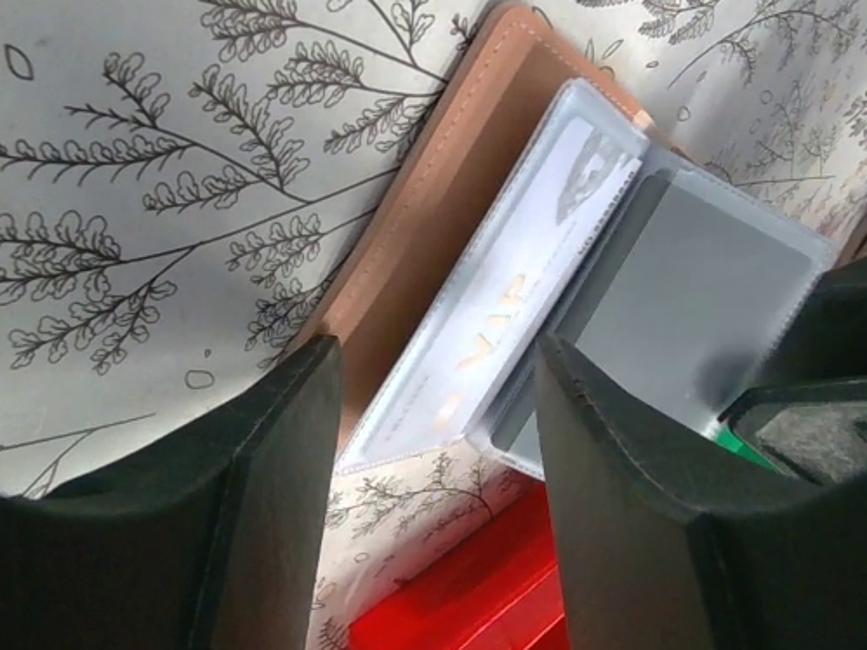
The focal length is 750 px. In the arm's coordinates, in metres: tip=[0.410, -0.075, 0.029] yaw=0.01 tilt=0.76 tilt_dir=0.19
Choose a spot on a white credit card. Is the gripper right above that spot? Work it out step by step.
White credit card: pixel (577, 167)
Going straight down, the gripper lands at: (421, 324)
Offset right in the image ~ 0.045 m
Offset up in the image ~ 0.018 m
Image right, in the arm's axes = (cos(yaw), sin(yaw)) = (cos(0.01), sin(0.01)) = (1.000, 0.010)
Image up, in the arm's axes = (-sin(yaw), cos(yaw)) = (-0.010, 1.000)
Move = offset right * image right + offset up * image up = 0.045 * (1.000, 0.010) + 0.018 * (-0.010, 1.000) = (0.045, 0.018) m
Goal = tip + move = (0.410, -0.075) + (0.045, 0.018) = (0.455, -0.057) m
Distance to move = sqrt(0.045**2 + 0.018**2) = 0.048 m
Lined up (within 0.02 m)? 0.048 >= 0.02, so no
